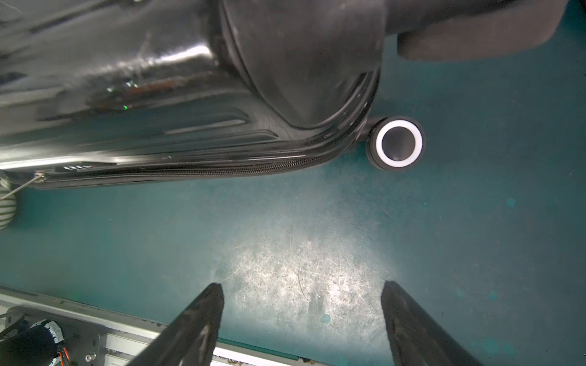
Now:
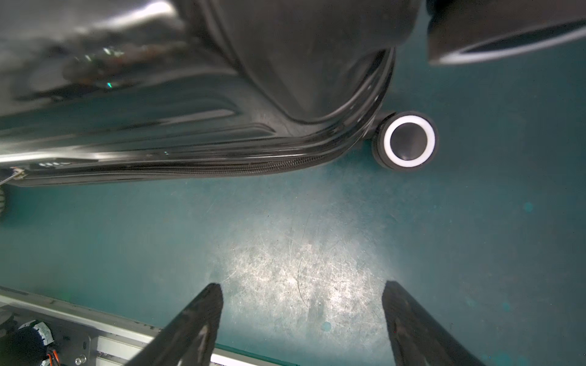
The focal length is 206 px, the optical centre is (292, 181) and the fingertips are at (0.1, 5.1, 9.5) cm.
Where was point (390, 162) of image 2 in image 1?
[382, 162]
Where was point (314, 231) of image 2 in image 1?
[313, 228]
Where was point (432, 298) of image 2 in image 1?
[424, 289]
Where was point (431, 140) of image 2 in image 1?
[419, 142]
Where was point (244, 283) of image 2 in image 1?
[248, 279]
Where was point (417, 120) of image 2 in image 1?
[406, 124]
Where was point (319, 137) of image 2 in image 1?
[316, 141]
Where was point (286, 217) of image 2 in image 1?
[286, 215]
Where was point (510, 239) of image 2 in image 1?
[495, 233]
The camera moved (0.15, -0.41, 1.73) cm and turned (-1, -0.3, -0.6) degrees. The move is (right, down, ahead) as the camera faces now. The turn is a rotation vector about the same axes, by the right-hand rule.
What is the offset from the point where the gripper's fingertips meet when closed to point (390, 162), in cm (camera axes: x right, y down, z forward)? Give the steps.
Same point in image 1: (382, 162)
Lens distortion: small
Corrected for the turn = (382, 162) rotated by (1, 0.3, 0.6) degrees = (384, 159)
Parallax in x = 384 − 390 = -6 px, too small to triangulate
Depth by eye ≈ 20.9 cm
Right of the camera = (x − centre x) × depth / focal length = (390 − 292) × 20.9 / 206 = 9.9 cm
Down from the camera = (y − centre y) × depth / focal length = (162 − 181) × 20.9 / 206 = -1.9 cm
From the fingertips = (right, down, depth) − fingertips = (9.9, -1.9, 20.9) − (0.1, 5.1, 9.5) = (9.8, -7.0, 11.4) cm
Between the fingers? no
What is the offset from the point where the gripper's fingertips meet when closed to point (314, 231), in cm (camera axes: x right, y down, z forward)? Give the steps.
Same point in image 1: (313, 228)
Lens distortion: small
Corrected for the turn = (313, 228) rotated by (1, 0.3, 0.6) degrees = (314, 224)
Parallax in y = 224 − 231 = -7 px, too small to triangulate
Depth by eye ≈ 26.4 cm
Right of the camera ≈ 2.8 cm
Down from the camera ≈ 5.9 cm
From the fingertips = (right, down, depth) − fingertips = (2.8, 5.9, 26.4) − (0.1, 5.1, 9.5) = (2.7, 0.8, 16.9) cm
Between the fingers? no
